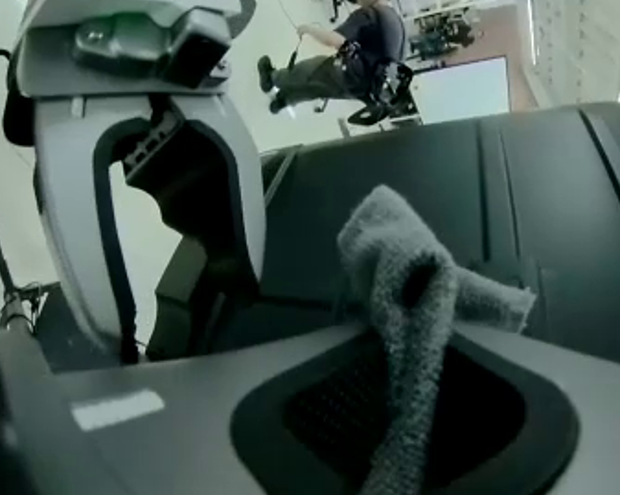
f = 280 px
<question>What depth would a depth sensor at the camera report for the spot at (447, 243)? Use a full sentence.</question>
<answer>The distance from the camera to the spot at (447, 243) is 0.236m.</answer>
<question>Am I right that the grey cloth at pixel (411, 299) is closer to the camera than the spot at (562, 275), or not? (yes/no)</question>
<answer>yes</answer>
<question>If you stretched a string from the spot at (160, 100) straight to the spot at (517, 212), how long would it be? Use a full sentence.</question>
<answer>The spot at (517, 212) lies at a distance from the spot at (160, 100) of about 0.280m.</answer>
